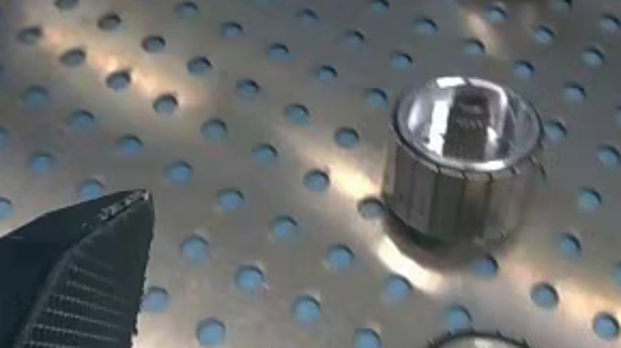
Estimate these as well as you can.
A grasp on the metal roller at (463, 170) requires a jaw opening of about 0.035 metres.
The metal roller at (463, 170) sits 0.192 metres from the camera.
